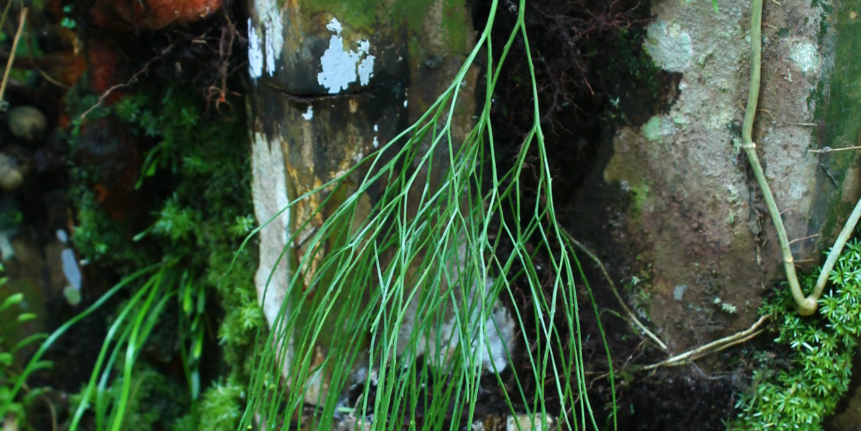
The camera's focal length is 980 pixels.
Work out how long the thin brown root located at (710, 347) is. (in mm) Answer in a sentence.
The estimated length of the thin brown root located at (710, 347) is 70 millimetres.

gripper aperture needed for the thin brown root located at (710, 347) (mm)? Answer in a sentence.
To grasp the thin brown root located at (710, 347), the gripper must open about 5 millimetres.

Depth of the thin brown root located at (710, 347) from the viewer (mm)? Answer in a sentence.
Measured from the camera, the thin brown root located at (710, 347) is 484 millimetres away.

